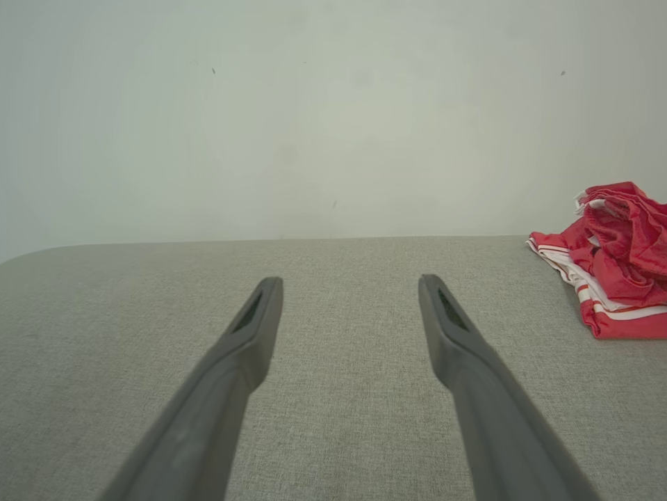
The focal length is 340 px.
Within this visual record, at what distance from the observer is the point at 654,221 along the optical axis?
240mm

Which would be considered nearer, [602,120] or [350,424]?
[350,424]

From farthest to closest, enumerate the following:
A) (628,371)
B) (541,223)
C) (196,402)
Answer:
(541,223)
(628,371)
(196,402)

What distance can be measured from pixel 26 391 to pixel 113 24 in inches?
23.93

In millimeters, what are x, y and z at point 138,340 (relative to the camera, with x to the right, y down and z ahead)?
(-171, 79, 310)

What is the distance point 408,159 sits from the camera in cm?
59.7

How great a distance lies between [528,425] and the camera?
0.058 m

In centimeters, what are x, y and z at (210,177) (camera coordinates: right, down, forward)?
(-23.8, -14.1, 68.4)

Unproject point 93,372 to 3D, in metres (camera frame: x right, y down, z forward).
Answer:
(-0.192, 0.098, 0.283)

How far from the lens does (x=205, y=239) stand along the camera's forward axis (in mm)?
748

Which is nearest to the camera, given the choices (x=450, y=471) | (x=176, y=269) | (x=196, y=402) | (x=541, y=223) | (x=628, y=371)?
(x=196, y=402)

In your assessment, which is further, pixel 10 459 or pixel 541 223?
pixel 541 223

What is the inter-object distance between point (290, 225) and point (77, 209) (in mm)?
482

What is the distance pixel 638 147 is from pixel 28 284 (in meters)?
0.925

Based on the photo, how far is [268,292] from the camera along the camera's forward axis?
101 mm

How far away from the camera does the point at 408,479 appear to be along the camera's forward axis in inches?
7.21

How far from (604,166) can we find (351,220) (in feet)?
1.483

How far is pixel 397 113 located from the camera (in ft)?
1.864

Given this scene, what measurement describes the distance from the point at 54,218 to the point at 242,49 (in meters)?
0.593

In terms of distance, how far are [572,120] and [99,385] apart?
69.5cm

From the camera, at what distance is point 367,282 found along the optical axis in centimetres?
35.7

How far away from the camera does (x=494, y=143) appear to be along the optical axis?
55.8 centimetres

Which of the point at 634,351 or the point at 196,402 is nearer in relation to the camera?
the point at 196,402
